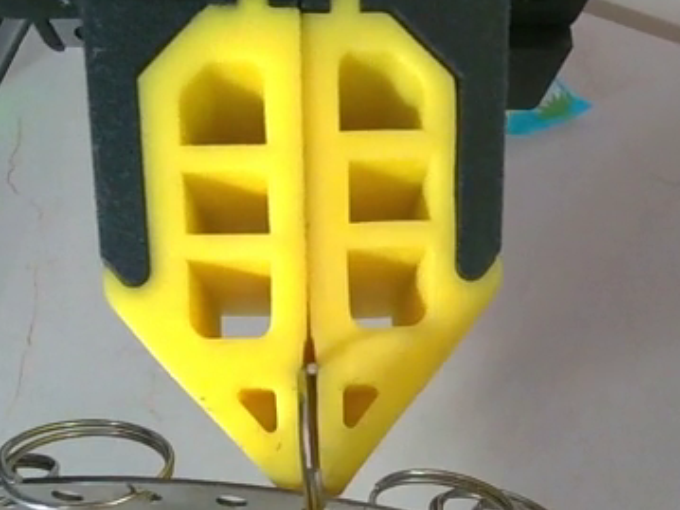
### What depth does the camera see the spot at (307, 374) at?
about 3.7 inches

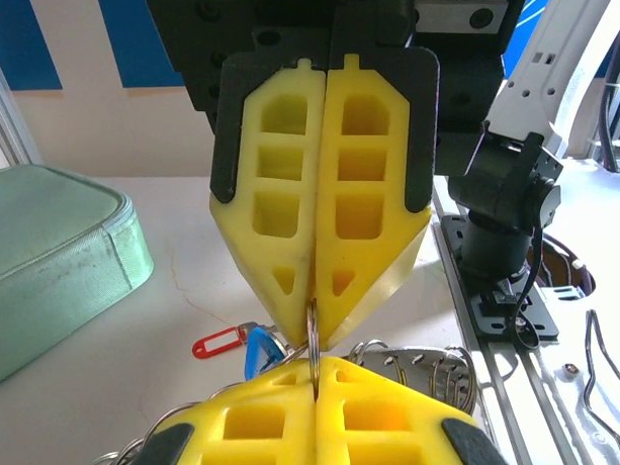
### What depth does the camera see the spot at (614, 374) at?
about 12.3 inches

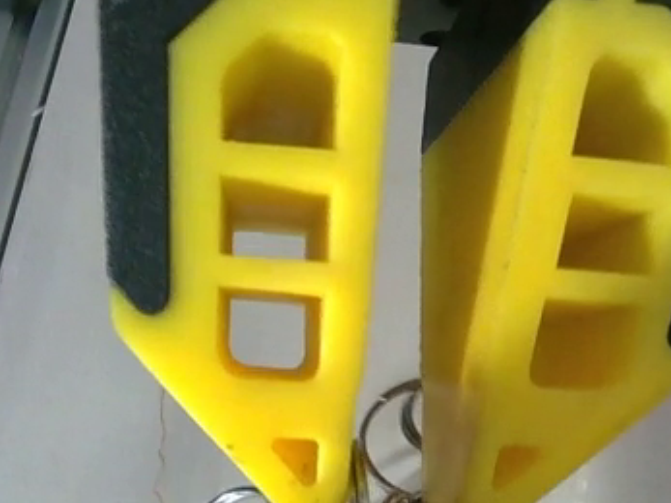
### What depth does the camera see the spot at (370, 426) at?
about 11.3 inches

